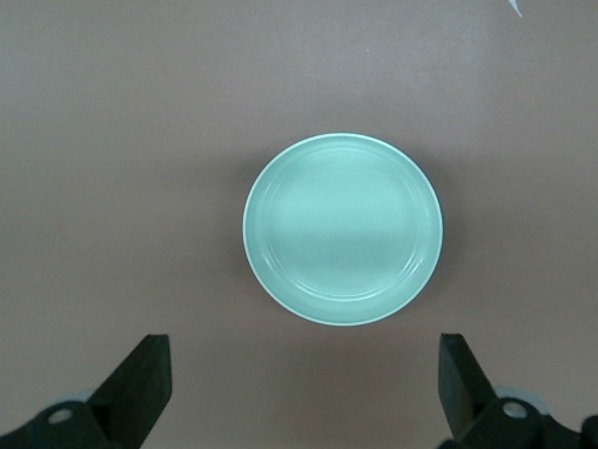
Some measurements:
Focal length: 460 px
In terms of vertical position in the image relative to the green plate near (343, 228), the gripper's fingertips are further down.
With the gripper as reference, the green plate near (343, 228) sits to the right.
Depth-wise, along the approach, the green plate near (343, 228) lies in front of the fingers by 31.1 centimeters.
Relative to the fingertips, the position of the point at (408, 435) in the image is lower.
